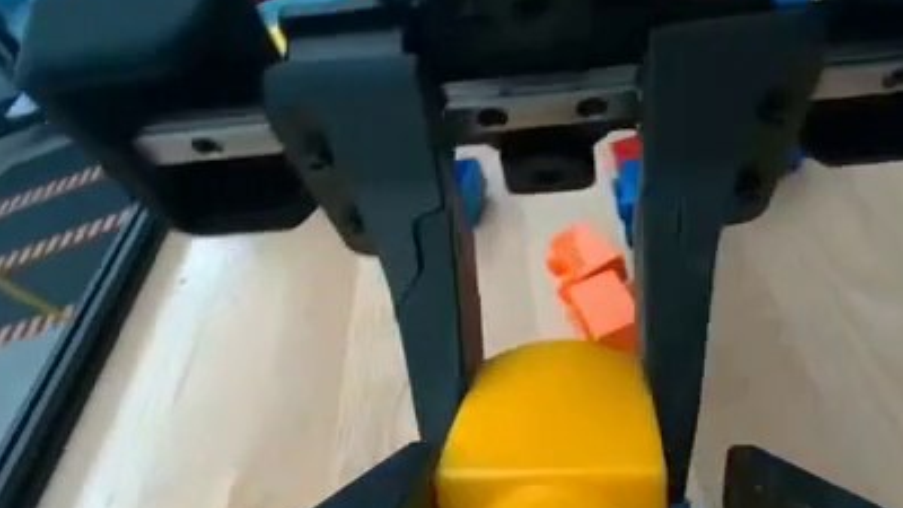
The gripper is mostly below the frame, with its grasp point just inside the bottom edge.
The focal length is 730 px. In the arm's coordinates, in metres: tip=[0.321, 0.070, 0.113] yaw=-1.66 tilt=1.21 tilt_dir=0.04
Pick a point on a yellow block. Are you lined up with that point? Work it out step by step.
Yellow block: at (549, 470)
Going straight down, the gripper lands at: (590, 484)
Offset right in the image ≈ -0.001 m
Offset up in the image ≈ -0.009 m
Image right, in the arm's axes = (cos(yaw), sin(yaw)) = (cos(-1.66), sin(-1.66)) = (-0.089, -0.996)
Image up, in the arm's axes = (-sin(yaw), cos(yaw)) = (0.996, -0.089)
Move = offset right * image right + offset up * image up = -0.001 * (-0.089, -0.996) + (-0.009) * (0.996, -0.089) = (-0.009, 0.002) m
Target = tip + move = (0.321, 0.070) + (-0.009, 0.002) = (0.312, 0.072) m
Length of the move = sqrt((-0.009)^2 + 0.002^2) = 0.009 m
Lined up (within 0.02 m)? 0.009 < 0.02, so yes
